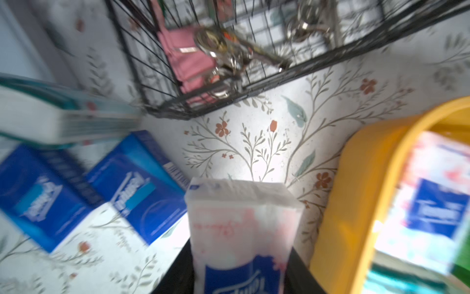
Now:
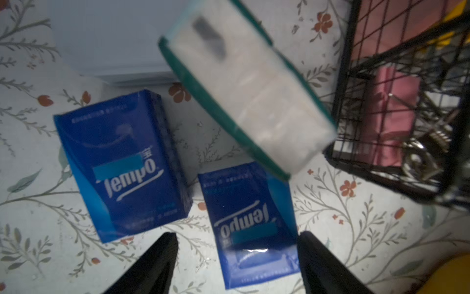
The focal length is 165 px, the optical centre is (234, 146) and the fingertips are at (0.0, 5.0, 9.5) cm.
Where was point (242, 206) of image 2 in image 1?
[120, 181]
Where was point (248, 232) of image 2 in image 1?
[136, 197]
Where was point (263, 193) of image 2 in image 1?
[129, 165]
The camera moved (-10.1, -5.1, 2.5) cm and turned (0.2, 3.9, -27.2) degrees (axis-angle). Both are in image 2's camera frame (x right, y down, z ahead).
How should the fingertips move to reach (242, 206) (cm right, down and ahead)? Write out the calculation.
In image 1: (120, 181)
Lens distortion: small
Corrected for the turn = (120, 181) rotated by (-0.2, -3.9, 27.2) degrees = (99, 122)
Shift in x = 99 − 242 = -143 px
Pixels from centre = 99 − 234 = -135 px
Depth = (focal length × move right − pixels from centre × move ahead) / shift = (165 × (-10.1) − (-135) × 2.5) / (-143) = (-1666.5 − (-337.5)) / (-143) = -1329 / (-143) = 9.3 cm
Right of the camera ≈ 0.5 cm
Down from the camera ≈ 3.1 cm
From the fingertips = (right, down, depth) − fingertips = (0.5, 3.1, 9.3) − (0.0, 5.0, 9.5) = (0.5, -1.9, -0.2) cm
Would the fingertips close on that exact spot? maybe
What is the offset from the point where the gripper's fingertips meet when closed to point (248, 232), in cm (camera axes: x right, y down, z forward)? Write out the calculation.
In image 1: (136, 197)
Lens distortion: small
Corrected for the turn = (136, 197) rotated by (-0.2, -3.9, 27.2) degrees = (107, 144)
Shift in x = 107 − 248 = -141 px
Pixels from centre = 107 − 234 = -127 px
Depth = (focal length × move right − pixels from centre × move ahead) / shift = (165 × (-10.1) − (-127) × 2.5) / (-141) = (-1666.5 − (-317.5)) / (-141) = -1349 / (-141) = 9.6 cm
Right of the camera ≈ 0.8 cm
Down from the camera ≈ 4.7 cm
From the fingertips = (right, down, depth) − fingertips = (0.8, 4.7, 9.6) − (0.0, 5.0, 9.5) = (0.8, -0.3, 0.1) cm
Would the fingertips close on that exact spot? yes
